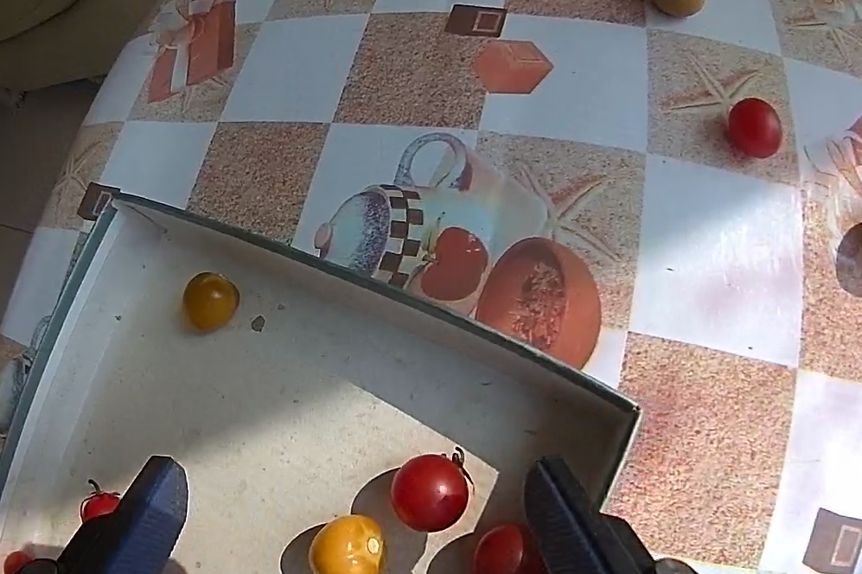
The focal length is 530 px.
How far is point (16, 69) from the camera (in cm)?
110.3
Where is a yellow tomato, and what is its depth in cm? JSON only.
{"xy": [350, 549], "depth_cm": 14.5}
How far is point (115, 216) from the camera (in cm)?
20.8
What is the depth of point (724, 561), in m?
0.12
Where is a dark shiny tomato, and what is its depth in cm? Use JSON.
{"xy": [508, 568], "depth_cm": 13.1}
